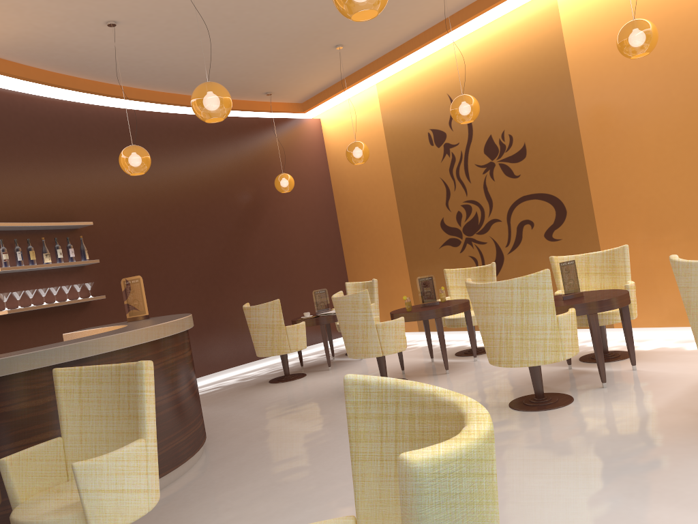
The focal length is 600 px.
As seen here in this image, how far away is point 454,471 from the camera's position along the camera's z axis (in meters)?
0.86

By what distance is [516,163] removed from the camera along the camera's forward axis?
24.0 feet

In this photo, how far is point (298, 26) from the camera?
6.77 meters

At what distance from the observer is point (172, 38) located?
21.4 feet

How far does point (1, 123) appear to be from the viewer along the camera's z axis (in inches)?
255

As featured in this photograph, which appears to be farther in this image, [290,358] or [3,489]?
[290,358]

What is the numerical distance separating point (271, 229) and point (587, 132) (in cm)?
486

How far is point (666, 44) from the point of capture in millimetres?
5788

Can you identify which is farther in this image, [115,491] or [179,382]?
[179,382]

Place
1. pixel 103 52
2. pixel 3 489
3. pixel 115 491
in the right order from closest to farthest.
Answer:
pixel 115 491
pixel 3 489
pixel 103 52

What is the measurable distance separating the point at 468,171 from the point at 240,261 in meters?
3.57

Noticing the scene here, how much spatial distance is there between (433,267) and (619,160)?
306 centimetres

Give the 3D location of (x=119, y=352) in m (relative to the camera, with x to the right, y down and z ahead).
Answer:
(-1.49, 0.59, 3.92)

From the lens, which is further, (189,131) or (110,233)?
(189,131)

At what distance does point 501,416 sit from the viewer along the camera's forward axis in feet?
14.5

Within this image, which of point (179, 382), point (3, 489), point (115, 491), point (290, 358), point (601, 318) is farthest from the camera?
point (290, 358)

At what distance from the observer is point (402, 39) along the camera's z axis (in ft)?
25.5

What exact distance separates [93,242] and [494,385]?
16.3 ft

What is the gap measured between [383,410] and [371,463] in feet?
0.44

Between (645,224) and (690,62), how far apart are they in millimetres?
1575

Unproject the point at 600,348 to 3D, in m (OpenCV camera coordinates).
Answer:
(1.95, 0.67, 4.68)

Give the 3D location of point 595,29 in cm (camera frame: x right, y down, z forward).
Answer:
(257, -242, 631)

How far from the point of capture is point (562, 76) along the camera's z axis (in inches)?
263
